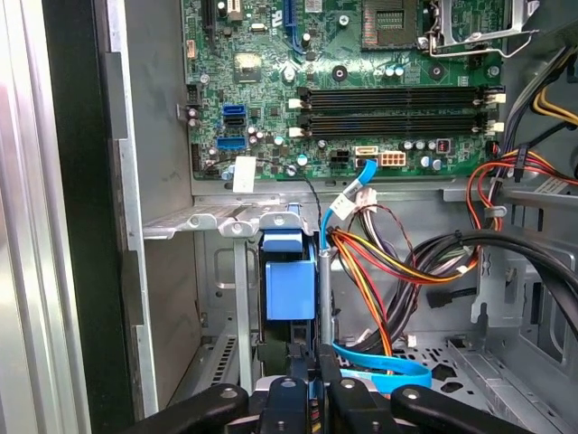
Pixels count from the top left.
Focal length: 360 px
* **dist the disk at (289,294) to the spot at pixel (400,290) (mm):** 134
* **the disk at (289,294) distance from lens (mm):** 157
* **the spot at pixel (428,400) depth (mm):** 99
